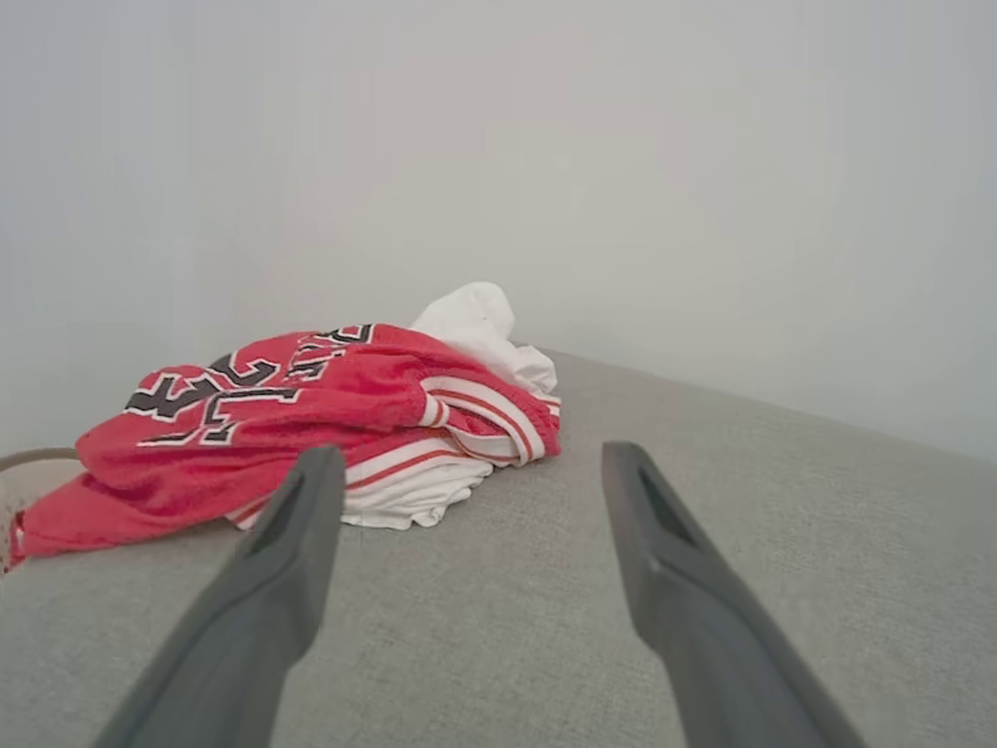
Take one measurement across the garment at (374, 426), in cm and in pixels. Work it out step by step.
Real span ≈ 27.0 cm
Edge pixels: (79, 451), (560, 411)
Span in pixels = √((560 − 79)² + (451 − 411)²) = 483 px
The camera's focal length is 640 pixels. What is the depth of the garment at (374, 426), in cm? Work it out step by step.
Depth = focal length × real span / span in pixels = 640 × 27.0 / 483 = 35.8 cm
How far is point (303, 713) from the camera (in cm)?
24.5
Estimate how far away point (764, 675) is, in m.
0.063
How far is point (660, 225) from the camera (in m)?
0.623
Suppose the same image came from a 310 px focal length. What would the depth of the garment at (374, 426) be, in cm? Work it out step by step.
Depth = focal length × real span / span in pixels = 310 × 27.0 / 483 = 17.3 cm
